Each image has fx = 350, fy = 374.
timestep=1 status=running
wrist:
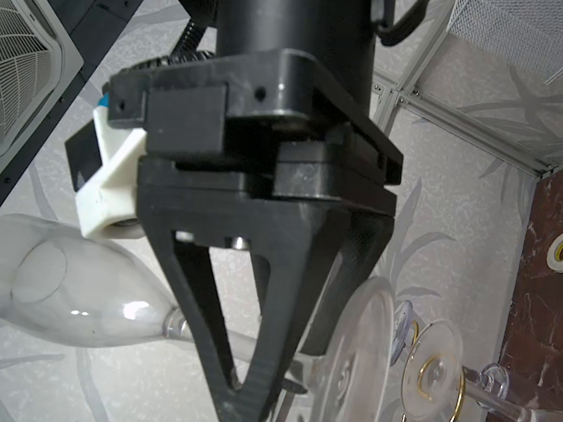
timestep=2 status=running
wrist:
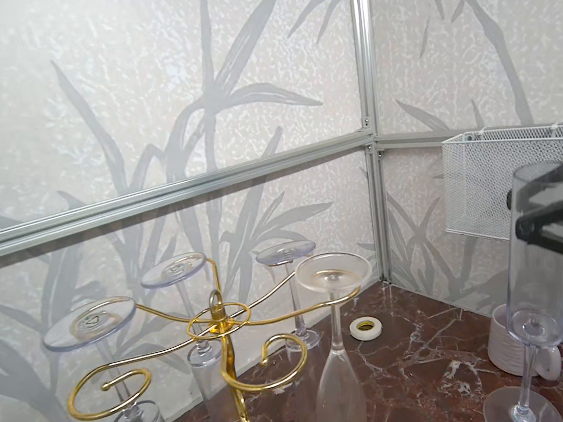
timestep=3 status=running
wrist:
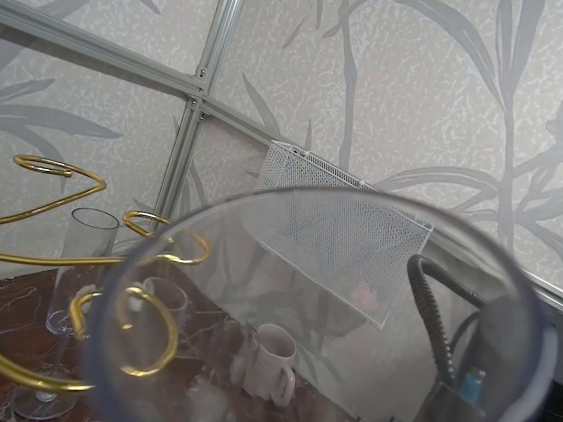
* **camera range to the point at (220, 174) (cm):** 86.8
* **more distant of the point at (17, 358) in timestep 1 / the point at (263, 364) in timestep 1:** point at (17, 358) in timestep 1
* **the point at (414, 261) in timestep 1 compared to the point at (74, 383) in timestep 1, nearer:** point at (74, 383) in timestep 1
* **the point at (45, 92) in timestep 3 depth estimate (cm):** 61.5
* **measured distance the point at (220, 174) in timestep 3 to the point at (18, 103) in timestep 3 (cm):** 38.0
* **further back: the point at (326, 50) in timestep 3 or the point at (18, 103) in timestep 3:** point at (326, 50) in timestep 3
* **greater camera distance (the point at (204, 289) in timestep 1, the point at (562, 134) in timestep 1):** point at (562, 134) in timestep 1
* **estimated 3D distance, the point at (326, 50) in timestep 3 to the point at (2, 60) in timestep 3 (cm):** 52.5
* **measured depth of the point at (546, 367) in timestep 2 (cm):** 52.1
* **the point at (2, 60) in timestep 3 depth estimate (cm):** 55.3
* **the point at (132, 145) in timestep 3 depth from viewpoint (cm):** 79.1
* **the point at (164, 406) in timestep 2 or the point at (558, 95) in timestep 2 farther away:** point at (164, 406) in timestep 2
